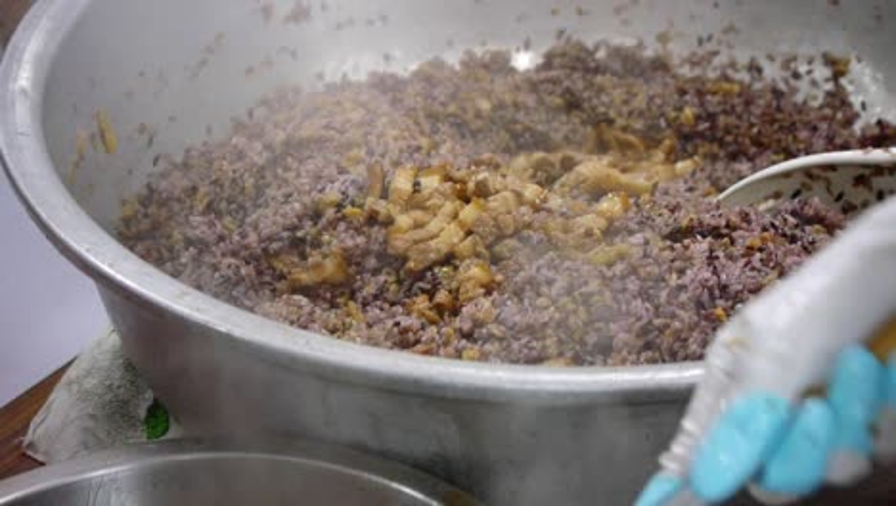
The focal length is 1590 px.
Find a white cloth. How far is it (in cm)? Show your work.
Location: (92, 407)
Edge pixels: (37, 459), (133, 367)
Apparent size = sqrt((133 - 37)^2 + (459 - 367)^2) = 133 px
True size: about 10.0 cm
Depth = focal length * true size / apparent size = 1590 * 10.0 / 133 = 119.5 cm
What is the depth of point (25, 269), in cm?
153.4
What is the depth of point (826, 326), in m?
0.65
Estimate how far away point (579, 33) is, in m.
1.51
